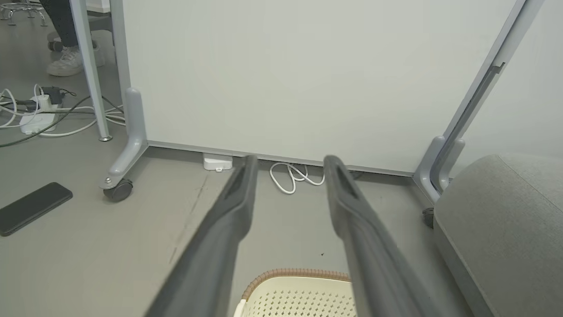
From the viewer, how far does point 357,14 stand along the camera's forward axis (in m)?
0.584

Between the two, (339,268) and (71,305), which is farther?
(339,268)

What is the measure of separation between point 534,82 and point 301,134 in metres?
0.727

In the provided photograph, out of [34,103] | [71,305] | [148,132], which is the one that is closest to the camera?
[71,305]

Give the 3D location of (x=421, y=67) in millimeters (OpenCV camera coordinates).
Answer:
(389, -253, 659)

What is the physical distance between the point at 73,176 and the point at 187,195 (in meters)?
0.329

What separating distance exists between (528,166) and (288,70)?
58.8cm

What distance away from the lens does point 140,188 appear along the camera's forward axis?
2.405 feet

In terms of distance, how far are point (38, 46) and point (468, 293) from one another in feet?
7.482

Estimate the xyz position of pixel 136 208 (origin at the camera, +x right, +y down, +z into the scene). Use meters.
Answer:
(-0.376, 0.130, 0.680)

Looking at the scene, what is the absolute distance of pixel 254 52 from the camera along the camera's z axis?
0.639m

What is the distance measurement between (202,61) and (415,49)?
0.567 metres

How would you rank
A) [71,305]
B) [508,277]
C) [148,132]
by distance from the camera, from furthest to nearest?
[148,132], [71,305], [508,277]

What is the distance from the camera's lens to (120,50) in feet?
2.093

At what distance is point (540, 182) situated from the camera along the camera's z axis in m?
0.434

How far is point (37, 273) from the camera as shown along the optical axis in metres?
0.514

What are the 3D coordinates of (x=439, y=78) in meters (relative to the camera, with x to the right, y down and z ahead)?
(0.453, -0.229, 0.676)

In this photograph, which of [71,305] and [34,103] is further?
[34,103]

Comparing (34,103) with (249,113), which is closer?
(249,113)

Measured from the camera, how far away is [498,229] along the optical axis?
18.10 inches

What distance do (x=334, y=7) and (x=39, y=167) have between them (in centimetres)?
92.8

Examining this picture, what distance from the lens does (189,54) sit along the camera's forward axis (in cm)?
64.3

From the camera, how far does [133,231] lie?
0.625 m
